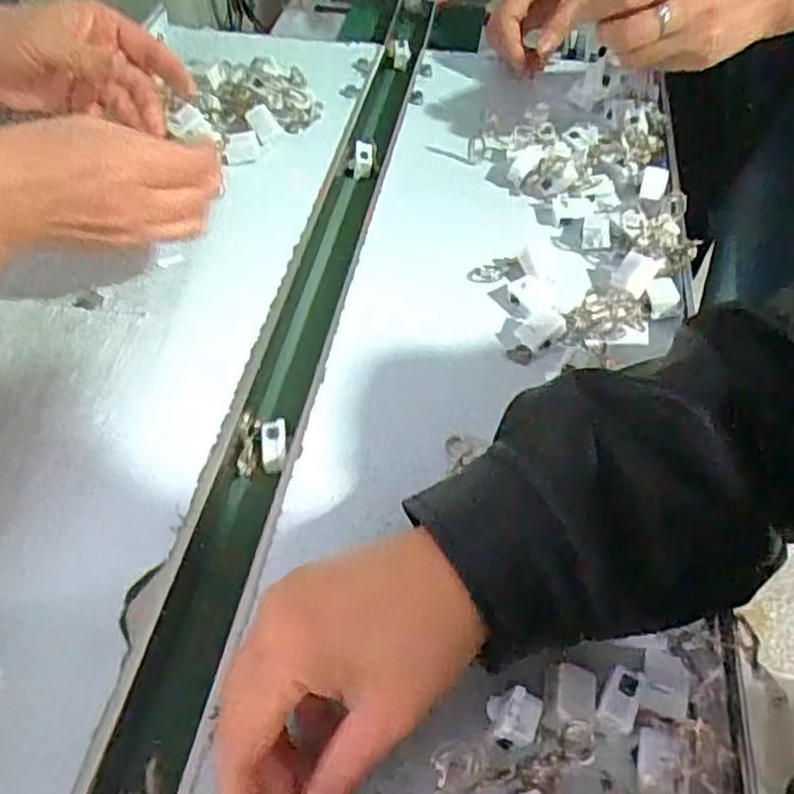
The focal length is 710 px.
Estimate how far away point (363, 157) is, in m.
0.583
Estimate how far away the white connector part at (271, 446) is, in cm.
40.4
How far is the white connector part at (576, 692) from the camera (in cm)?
29.7
